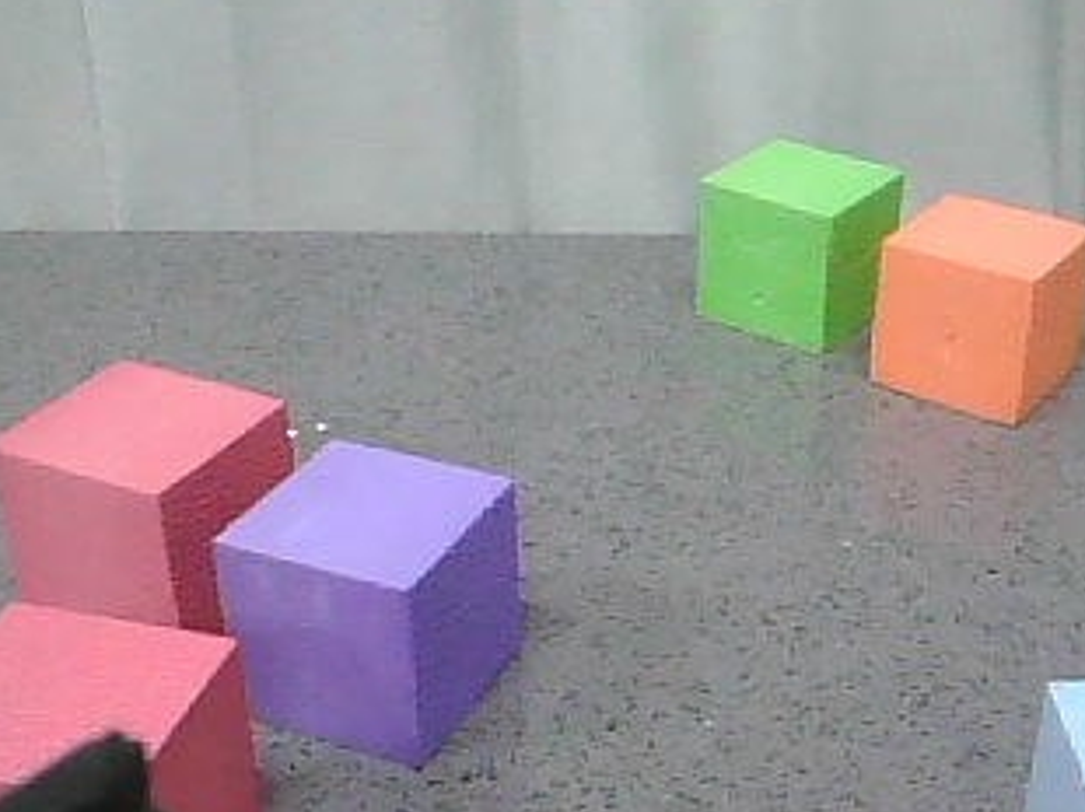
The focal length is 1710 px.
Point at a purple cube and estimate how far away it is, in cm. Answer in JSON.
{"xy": [376, 610], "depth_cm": 44.5}
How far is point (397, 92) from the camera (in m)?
0.75
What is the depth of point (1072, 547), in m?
0.57
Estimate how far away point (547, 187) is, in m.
0.77
